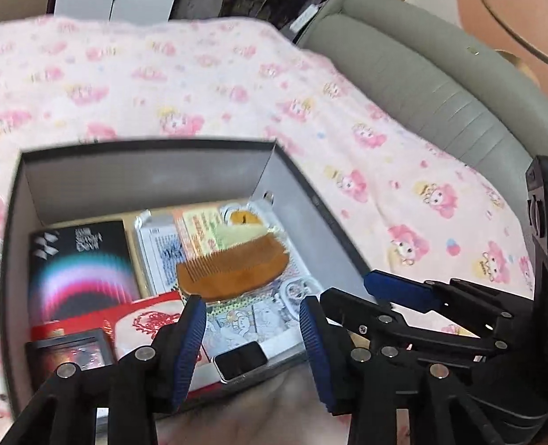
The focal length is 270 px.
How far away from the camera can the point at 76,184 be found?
0.734ft

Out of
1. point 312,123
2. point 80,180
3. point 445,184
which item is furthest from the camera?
point 312,123

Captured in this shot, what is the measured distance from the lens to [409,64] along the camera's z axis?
2.591ft

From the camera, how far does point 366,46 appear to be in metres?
0.899

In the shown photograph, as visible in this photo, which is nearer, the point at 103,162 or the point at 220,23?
the point at 103,162

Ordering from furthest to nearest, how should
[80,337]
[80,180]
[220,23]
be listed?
[220,23] → [80,180] → [80,337]

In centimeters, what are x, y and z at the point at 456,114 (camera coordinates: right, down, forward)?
(58.8, -34.5, 67.6)

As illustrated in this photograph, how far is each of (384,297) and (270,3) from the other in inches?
80.56

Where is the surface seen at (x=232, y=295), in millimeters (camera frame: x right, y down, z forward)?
(-37, 65, 237)

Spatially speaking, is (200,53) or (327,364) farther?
(200,53)

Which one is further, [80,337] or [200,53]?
[200,53]

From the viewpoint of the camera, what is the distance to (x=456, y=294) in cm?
14.0

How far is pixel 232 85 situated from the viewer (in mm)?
605

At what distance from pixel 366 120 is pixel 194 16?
1518 mm

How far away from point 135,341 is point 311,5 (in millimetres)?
1496

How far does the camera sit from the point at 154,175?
27.6cm

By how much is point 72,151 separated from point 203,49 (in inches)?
28.24

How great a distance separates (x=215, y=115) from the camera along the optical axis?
1.598 ft

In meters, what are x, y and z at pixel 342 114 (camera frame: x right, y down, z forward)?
(0.170, -0.265, 0.620)

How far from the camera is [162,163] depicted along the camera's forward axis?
269 mm

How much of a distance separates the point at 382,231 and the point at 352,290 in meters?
0.225

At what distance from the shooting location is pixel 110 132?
1.140 ft

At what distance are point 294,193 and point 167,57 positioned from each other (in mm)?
590
